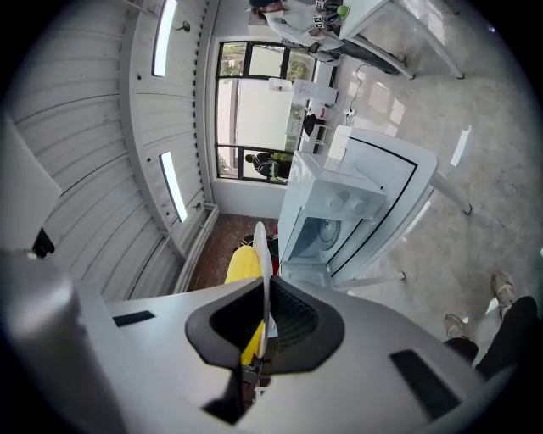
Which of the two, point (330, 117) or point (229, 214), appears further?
point (229, 214)

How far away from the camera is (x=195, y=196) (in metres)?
3.144

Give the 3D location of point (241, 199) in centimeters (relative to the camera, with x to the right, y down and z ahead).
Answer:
(-93.3, -49.9, 387.0)

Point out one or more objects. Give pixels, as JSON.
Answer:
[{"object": "plate", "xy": [265, 255]}, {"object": "corn", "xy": [242, 265]}]

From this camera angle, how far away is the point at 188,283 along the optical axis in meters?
2.234

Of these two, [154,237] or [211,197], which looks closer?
[154,237]

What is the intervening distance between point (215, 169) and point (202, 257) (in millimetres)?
2435

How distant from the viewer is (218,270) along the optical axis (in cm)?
268.2

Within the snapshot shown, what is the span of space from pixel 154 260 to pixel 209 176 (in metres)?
2.630

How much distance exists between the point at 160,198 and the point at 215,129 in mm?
2257

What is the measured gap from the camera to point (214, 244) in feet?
10.614

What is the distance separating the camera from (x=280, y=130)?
289.8 centimetres

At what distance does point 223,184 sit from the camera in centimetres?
355.1

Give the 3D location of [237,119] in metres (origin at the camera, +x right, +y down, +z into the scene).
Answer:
(-0.868, -2.414, 2.731)

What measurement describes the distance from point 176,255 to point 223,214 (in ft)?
6.867

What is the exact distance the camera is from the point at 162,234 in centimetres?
194.1

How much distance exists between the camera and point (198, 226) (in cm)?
347.2

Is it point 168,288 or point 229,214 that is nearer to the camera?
point 168,288
